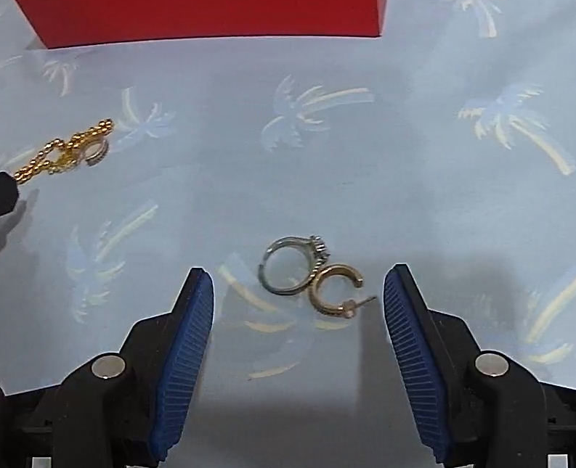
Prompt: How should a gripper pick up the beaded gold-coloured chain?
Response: Gently, without pulling or tangling it

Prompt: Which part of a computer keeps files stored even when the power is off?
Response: The hard drive or SSD

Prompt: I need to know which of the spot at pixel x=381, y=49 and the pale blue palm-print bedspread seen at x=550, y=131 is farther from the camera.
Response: The spot at pixel x=381, y=49, by depth.

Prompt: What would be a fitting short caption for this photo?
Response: Jewellery on a patterned cloth

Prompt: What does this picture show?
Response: A gripper's two dark ridged fingers reach over a pale blue patterned cloth holding a ring, a gold-coloured hoop and a beaded chain, with part of a red object at the top.

